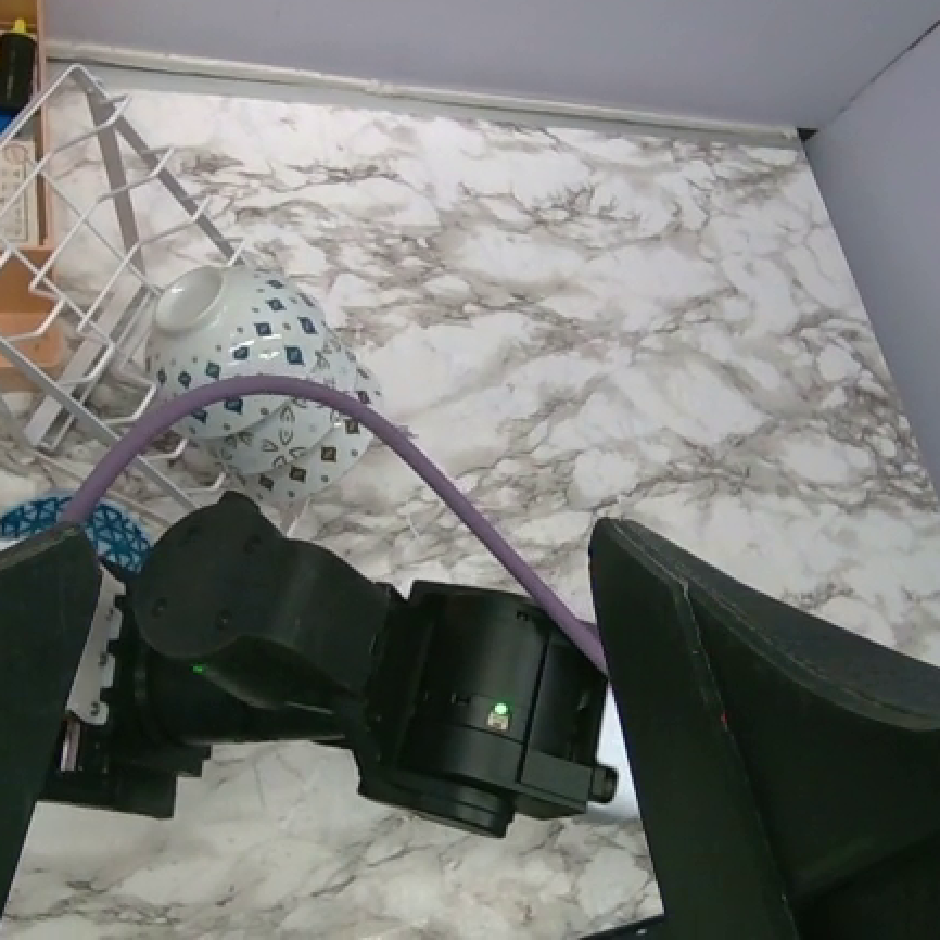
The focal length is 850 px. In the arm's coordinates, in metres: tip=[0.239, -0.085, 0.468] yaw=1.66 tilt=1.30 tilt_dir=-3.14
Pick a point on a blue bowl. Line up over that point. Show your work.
Blue bowl: pixel (122, 543)
Spot straight below the gripper: (184, 689)
Offset right in the image ≈ -0.028 m
Offset up in the image ≈ 0.107 m
Image right, in the arm's axes = (cos(yaw), sin(yaw)) = (cos(1.66), sin(1.66)) = (-0.089, 0.996)
Image up, in the arm's axes = (-sin(yaw), cos(yaw)) = (-0.996, -0.089)
Move = offset right × image right + offset up × image up = -0.028 × (-0.089, 0.996) + 0.107 × (-0.996, -0.089) = (-0.104, -0.037) m
New position = tip + move = (0.239, -0.085) + (-0.104, -0.037) = (0.135, -0.122) m
Distance to move = √((-0.104)² + (-0.037)²) = 0.110 m
Lined up before moving (within 0.02 m)? 0.110 ≥ 0.02, so no
